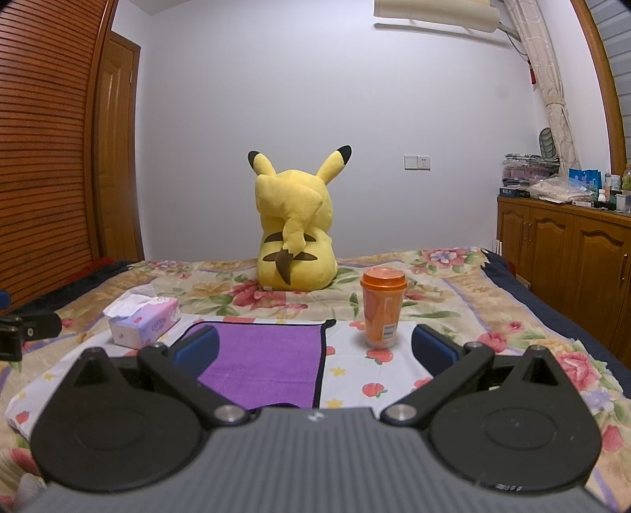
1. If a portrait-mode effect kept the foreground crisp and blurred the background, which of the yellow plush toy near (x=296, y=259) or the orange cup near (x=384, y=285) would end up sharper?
the orange cup
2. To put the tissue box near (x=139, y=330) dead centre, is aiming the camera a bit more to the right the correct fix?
no
